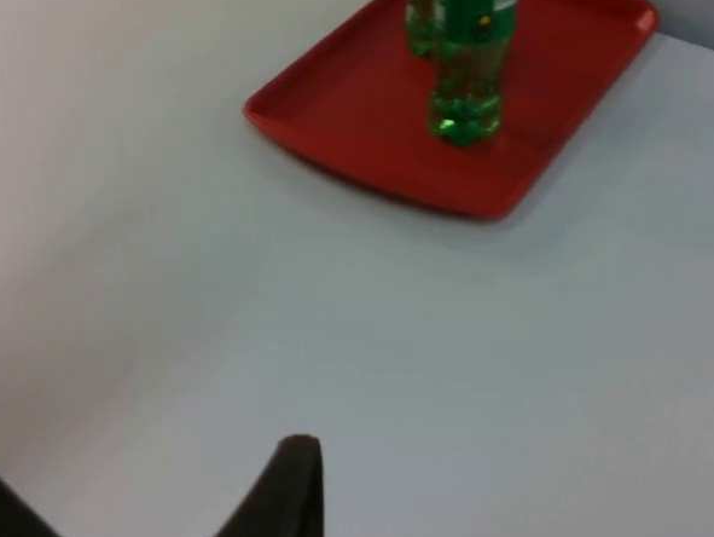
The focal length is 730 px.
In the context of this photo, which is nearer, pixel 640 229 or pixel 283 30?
pixel 640 229

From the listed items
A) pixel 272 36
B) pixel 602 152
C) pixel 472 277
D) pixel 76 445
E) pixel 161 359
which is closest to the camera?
pixel 76 445

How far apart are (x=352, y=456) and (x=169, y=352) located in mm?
144

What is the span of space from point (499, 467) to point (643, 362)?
0.393ft

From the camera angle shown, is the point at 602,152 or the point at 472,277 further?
the point at 602,152

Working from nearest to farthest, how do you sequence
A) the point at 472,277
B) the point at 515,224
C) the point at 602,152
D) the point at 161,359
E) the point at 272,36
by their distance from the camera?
the point at 161,359, the point at 472,277, the point at 515,224, the point at 602,152, the point at 272,36

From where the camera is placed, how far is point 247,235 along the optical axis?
0.556 meters

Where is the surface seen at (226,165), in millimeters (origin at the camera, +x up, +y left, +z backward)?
(86, 108, -611)

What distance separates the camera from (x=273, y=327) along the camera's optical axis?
1.627 feet

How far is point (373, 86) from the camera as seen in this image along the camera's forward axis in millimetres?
668

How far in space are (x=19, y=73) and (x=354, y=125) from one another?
340 mm

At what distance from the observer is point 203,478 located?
424 millimetres

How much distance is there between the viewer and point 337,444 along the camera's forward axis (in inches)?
17.10

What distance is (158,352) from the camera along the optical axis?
0.486 m

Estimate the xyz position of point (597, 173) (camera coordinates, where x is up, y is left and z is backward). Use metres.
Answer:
(0.074, -0.188, -0.581)

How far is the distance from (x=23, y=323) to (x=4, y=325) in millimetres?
13

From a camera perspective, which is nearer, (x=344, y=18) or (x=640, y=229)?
(x=640, y=229)

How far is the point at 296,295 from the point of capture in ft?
1.684

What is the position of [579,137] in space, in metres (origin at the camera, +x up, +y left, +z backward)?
(0.108, -0.183, -0.613)

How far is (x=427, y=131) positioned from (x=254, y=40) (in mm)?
226

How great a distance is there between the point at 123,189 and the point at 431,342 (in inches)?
11.30

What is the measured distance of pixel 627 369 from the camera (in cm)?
46.0

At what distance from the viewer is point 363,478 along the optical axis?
0.420m
